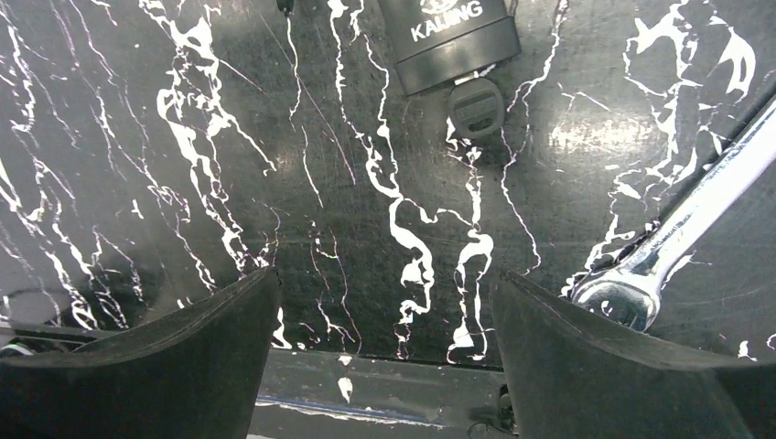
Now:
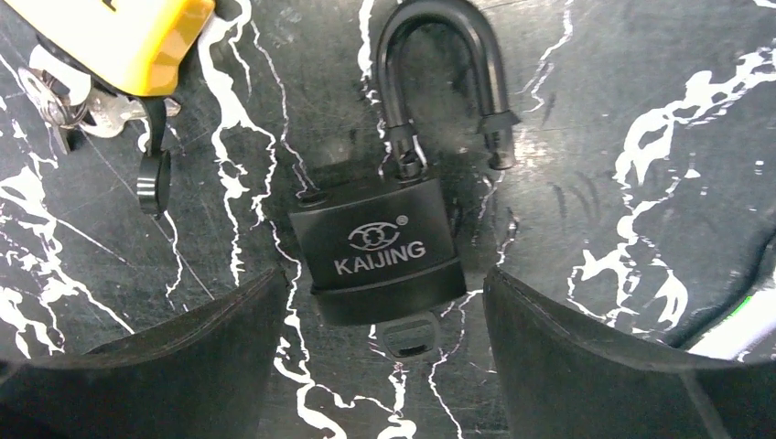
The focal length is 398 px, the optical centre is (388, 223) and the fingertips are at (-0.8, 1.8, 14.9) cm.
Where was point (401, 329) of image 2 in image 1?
[469, 103]
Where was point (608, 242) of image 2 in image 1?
[659, 6]
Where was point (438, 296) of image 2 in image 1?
[496, 51]
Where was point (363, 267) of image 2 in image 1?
[433, 30]
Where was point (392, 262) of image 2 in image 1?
[455, 22]
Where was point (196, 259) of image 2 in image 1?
[310, 80]
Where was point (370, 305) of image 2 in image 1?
[439, 64]
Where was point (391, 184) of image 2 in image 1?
out of view
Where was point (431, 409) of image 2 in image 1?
[506, 219]
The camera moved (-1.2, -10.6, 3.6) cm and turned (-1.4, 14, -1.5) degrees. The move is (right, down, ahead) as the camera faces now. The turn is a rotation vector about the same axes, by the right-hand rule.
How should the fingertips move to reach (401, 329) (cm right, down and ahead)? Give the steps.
In image 1: (469, 103)
Lens distortion: small
Without the rotation = (469, 103) rotated by (1.4, -14, 1.5) degrees = (374, 96)
Disparity in y = 96 − 329 = -233 px
Pixels from centre = 96 − 223 = -127 px
Depth = (focal length × move down − pixels from centre × move ahead) ÷ disparity = (398 × (-10.6) − (-127) × 3.6) ÷ (-233) = (-4218.8 − (-457.2)) ÷ (-233) = -3761.6 ÷ (-233) = 16.1 cm
Right of the camera = (x − centre x) × depth ÷ focal length = (401 − 388) × 16.1 ÷ 398 = 0.5 cm
Down from the camera = (y − centre y) × depth ÷ focal length = (329 − 223) × 16.1 ÷ 398 = 4.3 cm
Offset = (right, down, depth) − fingertips = (0.5, 4.3, 16.1) − (-0.8, 1.8, 14.9) = (1.3, 2.5, 1.2) cm
Between the fingers? no
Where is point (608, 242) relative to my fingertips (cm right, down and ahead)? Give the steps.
In image 1: (659, 6)
Lens distortion: small
Without the rotation = (659, 6) rotated by (1.4, -14, 1.5) degrees = (542, 26)
Disparity in y = 26 − 242 = -216 px
Pixels from centre = 26 − 223 = -197 px
Depth = (focal length × move down − pixels from centre × move ahead) ÷ disparity = (398 × (-10.6) − (-197) × 3.6) ÷ (-216) = (-4218.8 − (-709.2)) ÷ (-216) = -3509.6 ÷ (-216) = 16.2 cm
Right of the camera = (x − centre x) × depth ÷ focal length = (608 − 388) × 16.2 ÷ 398 = 9.0 cm
Down from the camera = (y − centre y) × depth ÷ focal length = (242 − 223) × 16.2 ÷ 398 = 0.8 cm
Offset = (right, down, depth) − fingertips = (9.0, 0.8, 16.2) − (-0.8, 1.8, 14.9) = (9.8, -1.0, 1.3) cm
Between the fingers? no
